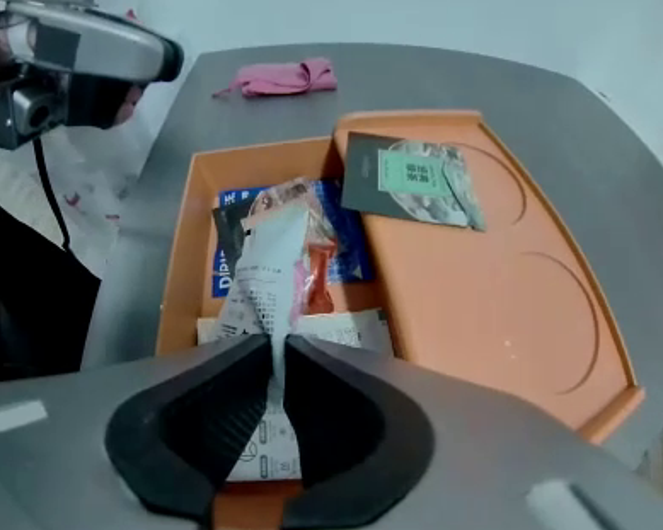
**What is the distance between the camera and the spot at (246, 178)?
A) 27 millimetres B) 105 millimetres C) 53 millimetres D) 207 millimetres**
D

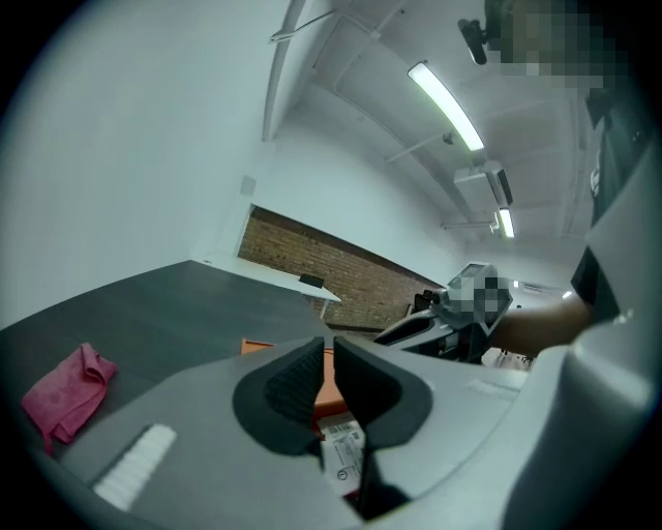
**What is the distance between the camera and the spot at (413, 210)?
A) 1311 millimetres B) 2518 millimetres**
B

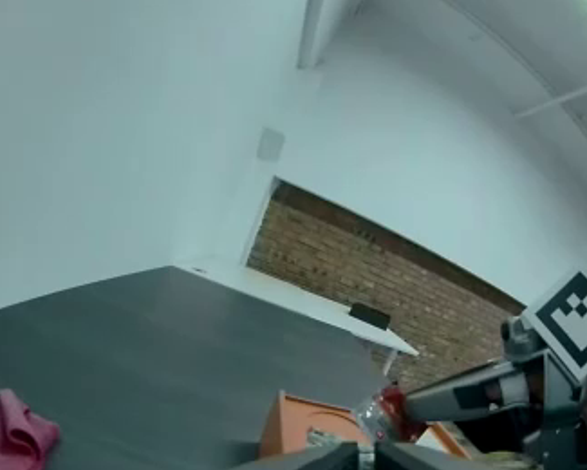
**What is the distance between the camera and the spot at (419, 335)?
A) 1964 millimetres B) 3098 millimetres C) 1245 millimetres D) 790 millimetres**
A

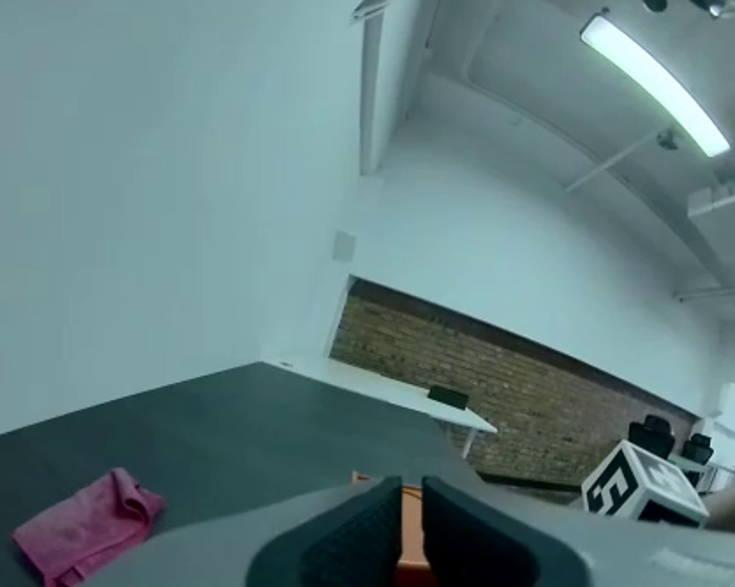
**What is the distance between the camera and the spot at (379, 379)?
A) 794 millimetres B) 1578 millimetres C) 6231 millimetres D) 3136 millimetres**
B

